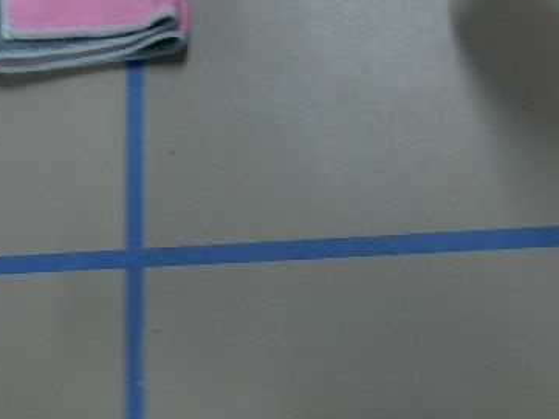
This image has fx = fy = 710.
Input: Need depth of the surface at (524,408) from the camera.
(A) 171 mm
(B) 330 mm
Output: (B) 330 mm
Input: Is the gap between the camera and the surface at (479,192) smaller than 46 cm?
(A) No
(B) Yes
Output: (B) Yes
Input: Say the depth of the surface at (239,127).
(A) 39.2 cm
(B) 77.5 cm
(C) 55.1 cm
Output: (A) 39.2 cm
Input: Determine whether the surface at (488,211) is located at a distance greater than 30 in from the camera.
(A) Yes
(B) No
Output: (B) No
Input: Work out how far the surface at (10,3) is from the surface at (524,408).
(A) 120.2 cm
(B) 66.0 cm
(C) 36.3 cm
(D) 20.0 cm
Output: (C) 36.3 cm
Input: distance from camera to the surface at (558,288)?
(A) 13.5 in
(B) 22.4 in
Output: (A) 13.5 in
